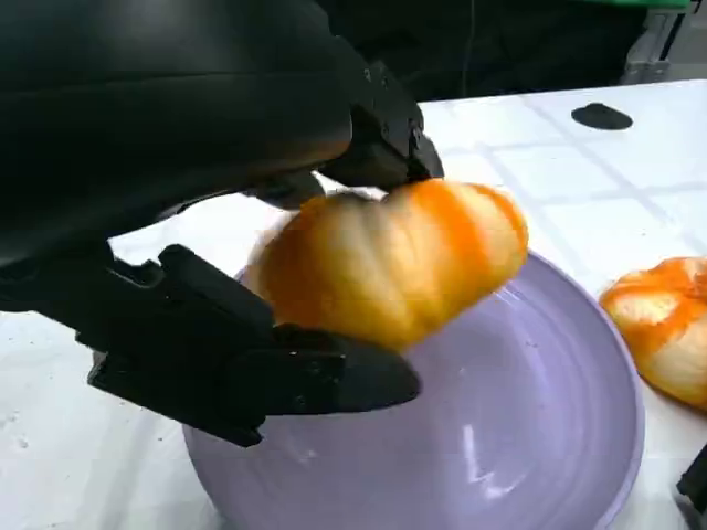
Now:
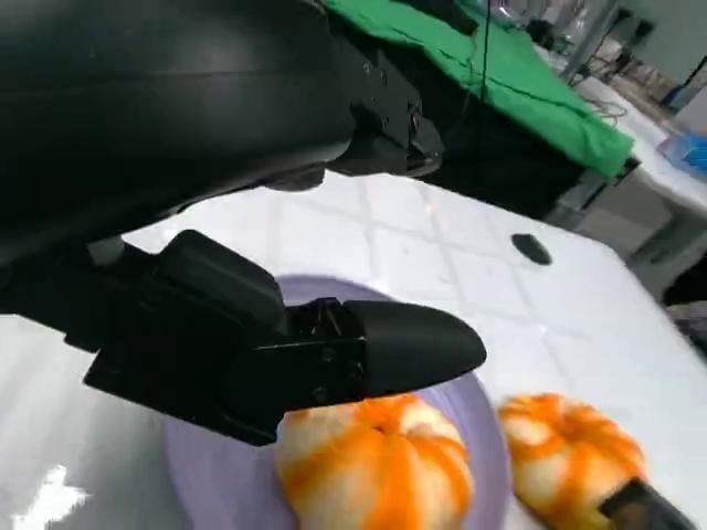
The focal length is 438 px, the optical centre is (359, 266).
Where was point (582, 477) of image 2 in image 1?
out of view
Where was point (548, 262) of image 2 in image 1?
[627, 123]
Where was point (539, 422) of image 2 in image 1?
[660, 293]
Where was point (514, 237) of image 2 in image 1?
[575, 113]
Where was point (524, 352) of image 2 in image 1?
[622, 228]
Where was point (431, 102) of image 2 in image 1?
[433, 21]
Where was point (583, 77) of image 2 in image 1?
out of view
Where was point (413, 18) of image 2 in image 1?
out of view
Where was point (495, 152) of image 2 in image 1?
[527, 42]
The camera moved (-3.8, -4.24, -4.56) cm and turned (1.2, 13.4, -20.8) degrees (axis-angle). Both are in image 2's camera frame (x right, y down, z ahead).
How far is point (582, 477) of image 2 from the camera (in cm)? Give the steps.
Same point in image 1: out of view, so can't triangulate
Depth ~ 24.3 cm
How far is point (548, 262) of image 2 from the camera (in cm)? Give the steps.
Same point in image 1: (627, 123)
Lens distortion: small
Without the rotation = (627, 123) rotated by (-1.2, -13.4, 20.8) degrees = (529, 223)
Shift in y = 223 - 262 = -39 px
Pixels from centre = 223 - 266 = -43 px
Depth = (focal length * move down - pixels from centre * move ahead) / shift = (438 * (-4.24) - (-43) * (-4.56)) / (-39) = (-1857.12 - 196.08) / (-39) = -2053.2 / (-39) = 52.6 cm
